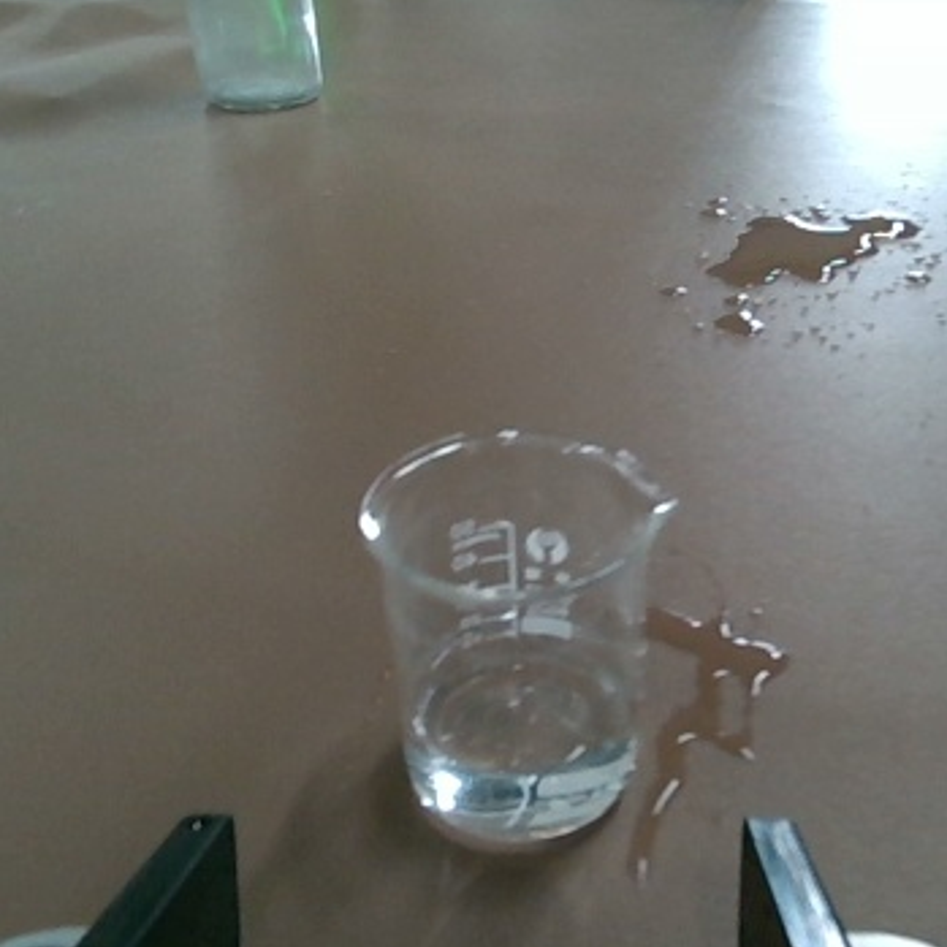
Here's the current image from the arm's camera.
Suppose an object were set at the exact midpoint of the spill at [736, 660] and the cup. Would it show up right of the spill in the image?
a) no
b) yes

a) no

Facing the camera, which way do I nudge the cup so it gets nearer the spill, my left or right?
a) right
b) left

b) left

